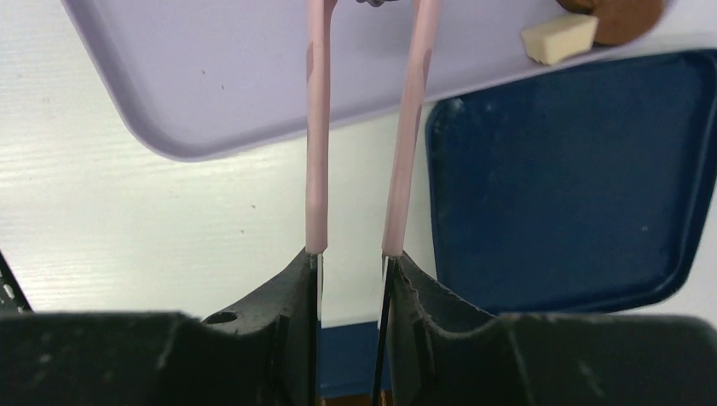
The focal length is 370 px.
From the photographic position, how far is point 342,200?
0.240 m

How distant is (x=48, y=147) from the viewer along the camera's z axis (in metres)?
0.214

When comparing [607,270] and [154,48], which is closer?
[154,48]

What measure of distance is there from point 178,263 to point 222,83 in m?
0.128

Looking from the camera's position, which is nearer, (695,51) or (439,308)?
(439,308)

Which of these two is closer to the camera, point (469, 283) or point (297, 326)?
point (297, 326)

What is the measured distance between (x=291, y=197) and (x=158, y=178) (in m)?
0.082

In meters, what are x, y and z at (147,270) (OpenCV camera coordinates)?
(-0.147, 0.047, 0.253)

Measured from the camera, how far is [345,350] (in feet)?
0.864

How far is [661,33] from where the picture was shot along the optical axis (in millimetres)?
209

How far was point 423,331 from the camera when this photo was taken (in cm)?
6.2

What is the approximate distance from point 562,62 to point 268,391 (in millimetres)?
217

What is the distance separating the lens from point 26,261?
0.245 metres

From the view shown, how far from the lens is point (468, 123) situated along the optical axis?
0.221 meters

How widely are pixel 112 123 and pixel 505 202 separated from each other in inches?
9.72

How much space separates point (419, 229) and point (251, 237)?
114mm

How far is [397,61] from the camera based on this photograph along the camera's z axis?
0.672 ft

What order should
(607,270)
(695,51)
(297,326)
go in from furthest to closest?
(607,270) > (695,51) > (297,326)

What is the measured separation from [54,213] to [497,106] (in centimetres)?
28.4

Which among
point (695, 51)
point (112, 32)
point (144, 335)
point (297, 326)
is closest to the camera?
point (144, 335)

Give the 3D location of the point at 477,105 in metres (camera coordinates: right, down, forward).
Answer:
(0.070, -0.057, 0.217)

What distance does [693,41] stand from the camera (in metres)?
0.212

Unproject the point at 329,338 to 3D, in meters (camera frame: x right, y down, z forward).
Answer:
(-0.022, 0.102, 0.276)
